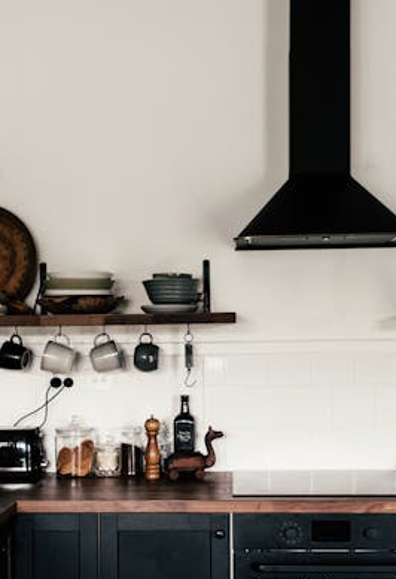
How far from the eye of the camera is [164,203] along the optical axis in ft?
12.9

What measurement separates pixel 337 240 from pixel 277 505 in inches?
40.7

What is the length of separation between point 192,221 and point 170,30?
742mm

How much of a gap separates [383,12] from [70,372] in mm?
1835

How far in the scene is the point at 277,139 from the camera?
3.95 metres

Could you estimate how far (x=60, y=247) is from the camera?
3937 mm

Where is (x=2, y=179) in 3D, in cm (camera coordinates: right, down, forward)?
(-76, -43, 397)

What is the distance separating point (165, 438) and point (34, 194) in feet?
3.54

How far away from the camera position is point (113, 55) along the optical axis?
13.1 feet

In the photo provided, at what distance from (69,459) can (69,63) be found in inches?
60.5

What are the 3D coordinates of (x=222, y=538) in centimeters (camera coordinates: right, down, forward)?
(8, 80, 316)

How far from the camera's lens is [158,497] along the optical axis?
3.21m

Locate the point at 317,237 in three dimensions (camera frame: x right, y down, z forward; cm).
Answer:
(42, -18, 357)

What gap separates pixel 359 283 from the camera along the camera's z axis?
12.7 ft

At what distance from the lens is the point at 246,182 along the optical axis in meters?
3.93

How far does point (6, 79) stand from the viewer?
401cm

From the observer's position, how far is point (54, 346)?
3.79 m

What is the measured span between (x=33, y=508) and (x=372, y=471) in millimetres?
1336
